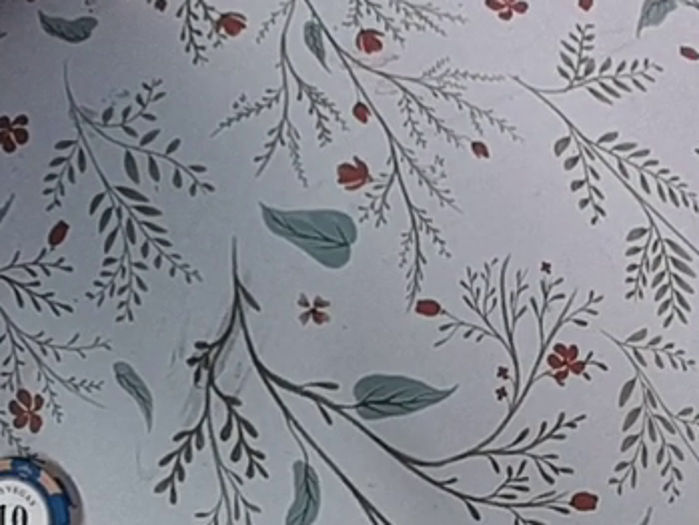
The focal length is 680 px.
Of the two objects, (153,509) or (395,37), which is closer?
(153,509)

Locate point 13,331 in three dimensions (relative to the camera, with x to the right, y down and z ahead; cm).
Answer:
(-11.5, 2.3, 21.3)

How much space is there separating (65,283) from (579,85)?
20.5cm

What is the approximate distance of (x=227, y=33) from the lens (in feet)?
0.815

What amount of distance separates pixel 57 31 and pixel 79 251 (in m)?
0.095

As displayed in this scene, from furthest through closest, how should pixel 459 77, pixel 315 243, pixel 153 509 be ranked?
pixel 459 77
pixel 315 243
pixel 153 509

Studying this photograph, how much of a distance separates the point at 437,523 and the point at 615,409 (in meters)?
0.073

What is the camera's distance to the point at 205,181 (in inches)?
9.13

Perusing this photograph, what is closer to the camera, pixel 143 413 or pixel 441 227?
pixel 143 413

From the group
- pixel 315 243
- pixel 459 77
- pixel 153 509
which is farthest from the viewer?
pixel 459 77

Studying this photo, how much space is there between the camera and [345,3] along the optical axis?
255 millimetres

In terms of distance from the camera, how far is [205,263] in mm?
224

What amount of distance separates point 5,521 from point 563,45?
10.60 inches

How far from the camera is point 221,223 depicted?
22.8 centimetres

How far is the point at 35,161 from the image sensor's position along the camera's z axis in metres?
0.230

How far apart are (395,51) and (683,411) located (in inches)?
6.64

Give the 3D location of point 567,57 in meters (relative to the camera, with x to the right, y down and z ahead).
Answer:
(0.088, -0.081, 0.255)

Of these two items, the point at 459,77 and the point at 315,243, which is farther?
the point at 459,77

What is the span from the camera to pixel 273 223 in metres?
0.229

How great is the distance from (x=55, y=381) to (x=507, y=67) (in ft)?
0.657

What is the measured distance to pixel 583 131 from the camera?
9.72 inches

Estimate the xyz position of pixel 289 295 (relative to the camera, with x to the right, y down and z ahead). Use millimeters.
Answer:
(-20, 11, 223)

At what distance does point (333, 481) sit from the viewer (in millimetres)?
208
